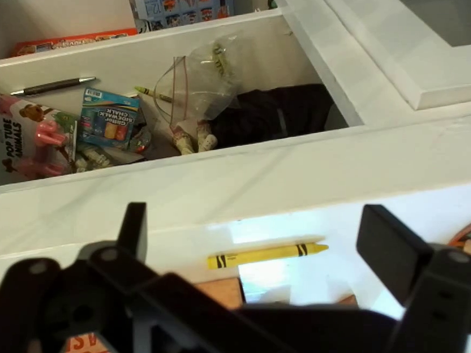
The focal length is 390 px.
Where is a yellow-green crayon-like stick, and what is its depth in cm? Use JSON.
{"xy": [227, 260], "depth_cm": 29.2}
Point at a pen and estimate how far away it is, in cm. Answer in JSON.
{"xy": [60, 85], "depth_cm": 61.5}
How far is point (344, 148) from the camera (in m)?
0.295
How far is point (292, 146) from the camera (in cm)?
30.4
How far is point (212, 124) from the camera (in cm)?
63.5
